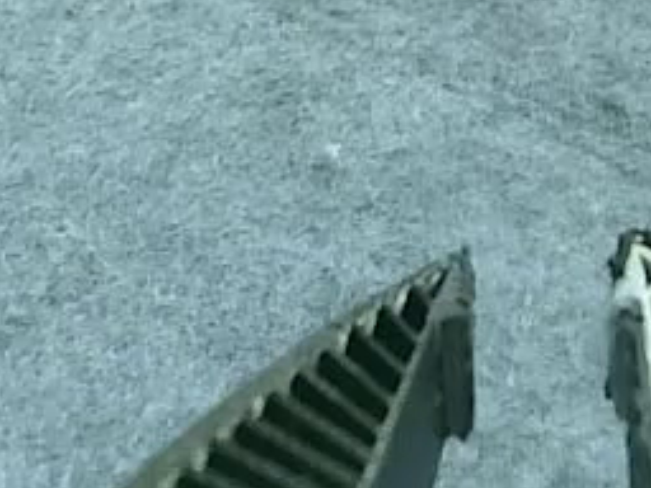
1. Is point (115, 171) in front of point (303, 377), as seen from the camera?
No
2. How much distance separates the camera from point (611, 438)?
7.9 in
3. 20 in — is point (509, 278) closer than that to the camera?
Yes
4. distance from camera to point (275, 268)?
9.2 in
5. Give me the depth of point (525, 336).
8.4 in
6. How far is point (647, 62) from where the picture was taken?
9.5 in
